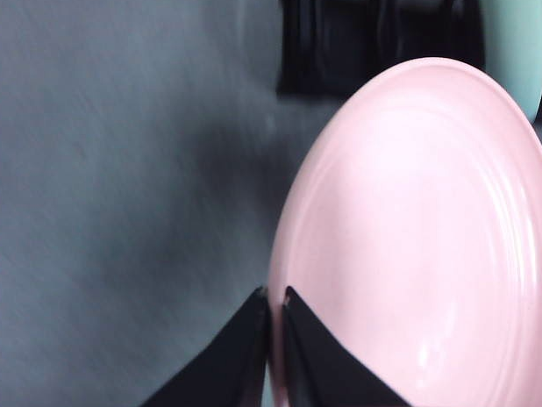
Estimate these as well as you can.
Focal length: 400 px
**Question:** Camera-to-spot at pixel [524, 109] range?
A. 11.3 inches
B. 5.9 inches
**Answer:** A

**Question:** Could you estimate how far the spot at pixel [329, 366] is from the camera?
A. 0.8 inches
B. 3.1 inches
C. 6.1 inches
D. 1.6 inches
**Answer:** B

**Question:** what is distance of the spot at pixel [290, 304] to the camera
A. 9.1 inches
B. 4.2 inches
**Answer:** B

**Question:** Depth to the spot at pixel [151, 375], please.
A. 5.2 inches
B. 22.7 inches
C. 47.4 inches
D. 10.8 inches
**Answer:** D

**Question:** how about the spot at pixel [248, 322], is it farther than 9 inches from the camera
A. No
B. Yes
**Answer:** A

